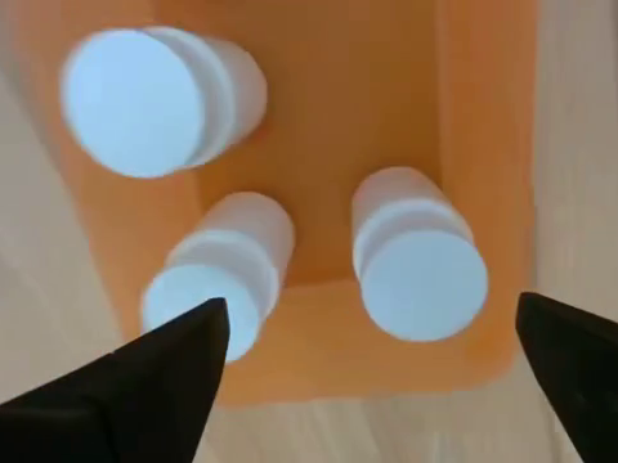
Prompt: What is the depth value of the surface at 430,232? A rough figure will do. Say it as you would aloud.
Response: Eleven centimetres

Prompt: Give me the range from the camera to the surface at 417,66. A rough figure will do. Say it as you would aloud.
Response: Sixteen centimetres

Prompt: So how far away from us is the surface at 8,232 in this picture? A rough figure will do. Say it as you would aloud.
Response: Twenty centimetres

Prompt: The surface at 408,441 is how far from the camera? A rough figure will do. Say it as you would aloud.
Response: Twenty-three centimetres

